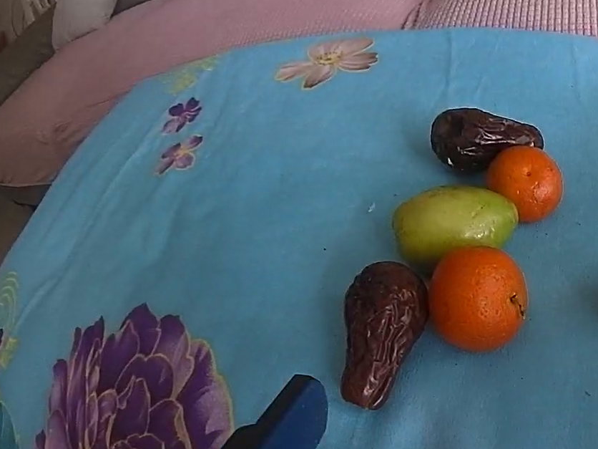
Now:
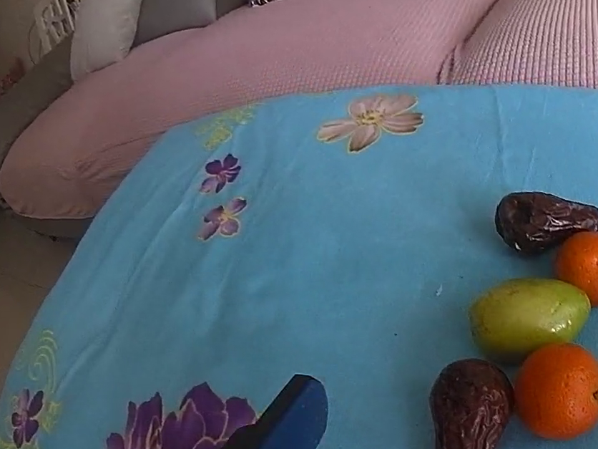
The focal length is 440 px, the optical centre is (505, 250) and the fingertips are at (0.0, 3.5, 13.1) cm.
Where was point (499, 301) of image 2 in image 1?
[418, 203]
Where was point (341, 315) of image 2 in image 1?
[275, 233]
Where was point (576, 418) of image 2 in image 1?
[488, 321]
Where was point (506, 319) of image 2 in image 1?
[424, 220]
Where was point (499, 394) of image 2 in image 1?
[410, 294]
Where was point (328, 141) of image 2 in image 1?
[285, 80]
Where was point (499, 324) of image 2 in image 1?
[416, 226]
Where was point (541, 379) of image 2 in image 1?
[451, 277]
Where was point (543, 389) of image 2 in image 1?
[452, 286]
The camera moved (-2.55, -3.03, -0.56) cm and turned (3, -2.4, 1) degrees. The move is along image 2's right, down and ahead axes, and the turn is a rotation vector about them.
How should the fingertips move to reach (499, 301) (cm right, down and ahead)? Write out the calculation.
In image 1: (418, 203)
Lens distortion: small
Corrected for the turn = (418, 203) rotated by (-3, 2.4, -1) degrees = (437, 228)
Parallax in y = 228 - 301 = -73 px
Pixels from centre = 228 - 250 = -22 px
Depth = (focal length × move down - pixels from centre × move ahead) / parallax = (440 × (-3.03) - (-22) × (-0.56)) / (-73) = (-1333.2 - 12.32) / (-73) = -1345.52 / (-73) = 18.4 cm
Right of the camera = (x - centre x) × depth / focal length = (499 - 505) × 18.4 / 440 = -0.3 cm
Down from the camera = (y - centre y) × depth / focal length = (301 - 250) × 18.4 / 440 = 2.1 cm
From the fingertips = (right, down, depth) - fingertips = (-0.3, 2.1, 18.4) - (0.0, 3.5, 13.1) = (-0.3, -1.4, 5.3) cm
Between the fingers? no
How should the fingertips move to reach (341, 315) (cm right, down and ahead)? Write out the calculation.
In image 1: (275, 233)
Lens distortion: too large to triangulate
Depth by eye ≈ 21.9 cm
Right of the camera ≈ -8.7 cm
Down from the camera ≈ 3.4 cm
From the fingertips = (right, down, depth) - fingertips = (-8.7, 3.4, 21.9) - (0.0, 3.5, 13.1) = (-8.7, -0.1, 8.8) cm
Between the fingers? no
